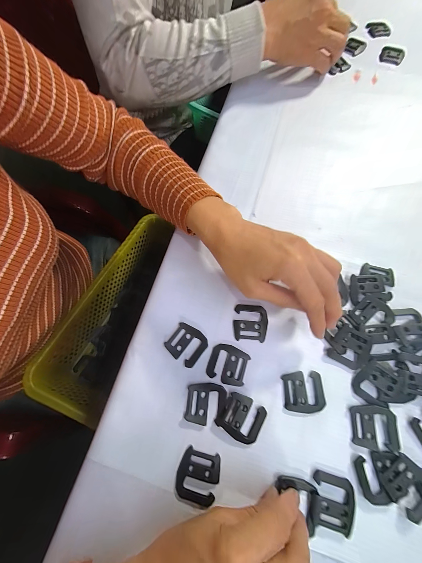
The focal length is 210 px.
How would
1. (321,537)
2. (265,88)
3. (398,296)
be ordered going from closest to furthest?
(321,537)
(398,296)
(265,88)

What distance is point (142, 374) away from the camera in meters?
0.219

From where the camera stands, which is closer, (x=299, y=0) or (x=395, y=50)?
(x=299, y=0)

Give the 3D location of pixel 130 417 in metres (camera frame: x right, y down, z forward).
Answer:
(-0.079, 0.134, 0.207)

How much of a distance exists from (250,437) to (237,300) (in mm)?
132

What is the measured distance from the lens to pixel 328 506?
0.178 m

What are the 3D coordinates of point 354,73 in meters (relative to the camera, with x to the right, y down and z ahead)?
(0.248, -0.360, 0.364)

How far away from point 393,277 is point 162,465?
310mm

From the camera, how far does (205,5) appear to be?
0.362m

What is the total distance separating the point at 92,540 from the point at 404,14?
1261 millimetres

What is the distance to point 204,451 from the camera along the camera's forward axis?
0.195m

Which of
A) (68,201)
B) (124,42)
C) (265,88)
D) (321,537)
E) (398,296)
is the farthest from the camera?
(68,201)

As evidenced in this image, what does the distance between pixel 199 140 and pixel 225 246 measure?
20.38 inches

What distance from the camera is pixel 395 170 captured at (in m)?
0.299

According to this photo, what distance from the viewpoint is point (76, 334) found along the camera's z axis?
1.207 feet

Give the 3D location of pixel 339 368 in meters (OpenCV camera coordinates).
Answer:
(0.131, 0.089, 0.215)

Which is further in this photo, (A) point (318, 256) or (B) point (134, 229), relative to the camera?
(B) point (134, 229)

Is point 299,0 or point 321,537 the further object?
point 299,0

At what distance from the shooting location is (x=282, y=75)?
363 millimetres

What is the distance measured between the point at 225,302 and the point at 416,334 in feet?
0.651

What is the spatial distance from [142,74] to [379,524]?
1.825 ft

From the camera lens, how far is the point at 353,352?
0.216 meters

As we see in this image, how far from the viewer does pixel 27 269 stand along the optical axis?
0.189 meters
